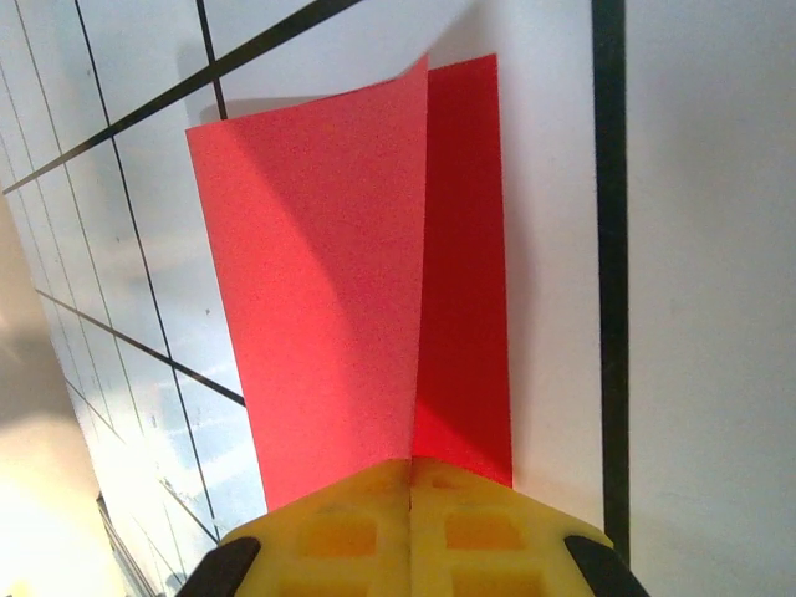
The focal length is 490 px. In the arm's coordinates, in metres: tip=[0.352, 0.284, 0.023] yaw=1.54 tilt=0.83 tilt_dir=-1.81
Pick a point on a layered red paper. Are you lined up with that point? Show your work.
Layered red paper: pixel (352, 205)
Spot straight below the gripper: (443, 463)
Gap right in the picture ≈ -0.020 m
Gap up in the picture ≈ 0.050 m
Picture right, in the arm's axes = (cos(yaw), sin(yaw)) = (cos(1.54), sin(1.54)) = (0.031, 1.000)
Picture up, in the arm's axes = (-sin(yaw), cos(yaw)) = (-1.000, 0.031)
Move = gap right * picture right + gap up * picture up = -0.020 * (0.031, 1.000) + 0.050 * (-1.000, 0.031) = (-0.051, -0.018) m
Target = tip + move = (0.352, 0.284) + (-0.051, -0.018) = (0.301, 0.266) m
Distance to move = sqrt((-0.051)^2 + (-0.018)^2) = 0.054 m
Lined up (within 0.02 m)? 0.054 >= 0.02, so no
